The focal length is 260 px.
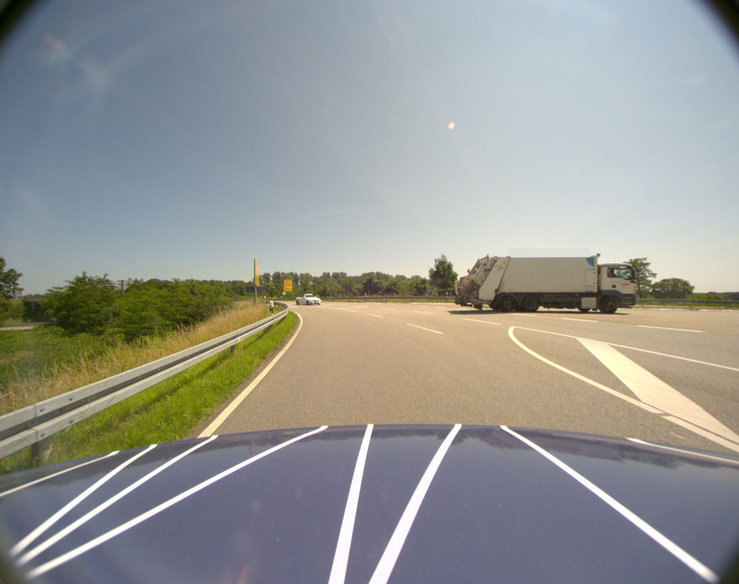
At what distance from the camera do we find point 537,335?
845cm

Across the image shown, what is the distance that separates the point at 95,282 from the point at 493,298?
59243 millimetres

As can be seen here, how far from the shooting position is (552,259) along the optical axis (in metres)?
15.5

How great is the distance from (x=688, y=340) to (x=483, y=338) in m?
5.10

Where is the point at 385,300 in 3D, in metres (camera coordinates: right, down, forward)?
(1.95, 0.79, 34.66)

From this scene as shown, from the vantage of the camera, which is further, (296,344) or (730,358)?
(296,344)

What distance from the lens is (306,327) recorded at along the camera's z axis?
12875 millimetres

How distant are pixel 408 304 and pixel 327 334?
20.6 meters

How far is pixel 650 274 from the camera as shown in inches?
1341

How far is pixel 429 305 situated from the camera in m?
27.4

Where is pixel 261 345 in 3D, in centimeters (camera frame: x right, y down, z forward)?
(-322, 150, 765)

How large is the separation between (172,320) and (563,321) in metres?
25.2

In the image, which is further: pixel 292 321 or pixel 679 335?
pixel 292 321

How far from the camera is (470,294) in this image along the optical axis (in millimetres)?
16364

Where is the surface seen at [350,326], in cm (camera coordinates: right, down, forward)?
(-101, 155, 1259)

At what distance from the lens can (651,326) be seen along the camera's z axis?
9.70m

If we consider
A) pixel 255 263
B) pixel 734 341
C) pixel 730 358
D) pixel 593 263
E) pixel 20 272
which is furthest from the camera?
pixel 20 272

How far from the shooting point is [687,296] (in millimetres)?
33918

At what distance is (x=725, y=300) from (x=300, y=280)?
60361 mm

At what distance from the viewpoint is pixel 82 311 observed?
41788mm

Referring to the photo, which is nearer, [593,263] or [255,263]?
[593,263]

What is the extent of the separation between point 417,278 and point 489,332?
46841 mm

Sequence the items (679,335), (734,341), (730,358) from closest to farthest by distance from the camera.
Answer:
(730,358) < (734,341) < (679,335)
